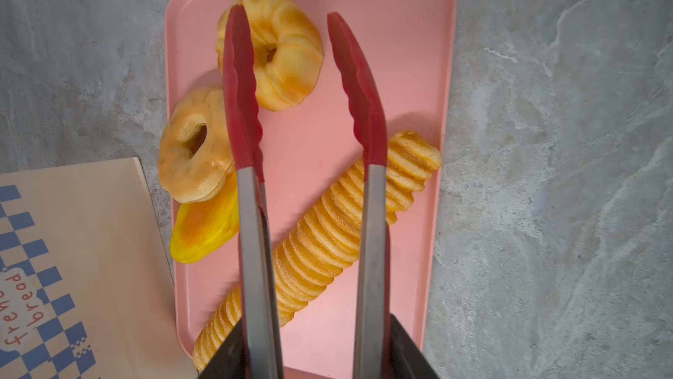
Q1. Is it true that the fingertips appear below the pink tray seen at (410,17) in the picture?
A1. Yes

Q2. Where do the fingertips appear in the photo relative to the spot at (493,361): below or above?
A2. Above

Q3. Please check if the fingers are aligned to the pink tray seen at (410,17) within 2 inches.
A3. No

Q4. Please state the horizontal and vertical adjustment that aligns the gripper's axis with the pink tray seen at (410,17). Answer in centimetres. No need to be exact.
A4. Right by 8 centimetres; up by 11 centimetres

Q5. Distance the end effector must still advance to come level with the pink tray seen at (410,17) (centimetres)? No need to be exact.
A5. 19 centimetres

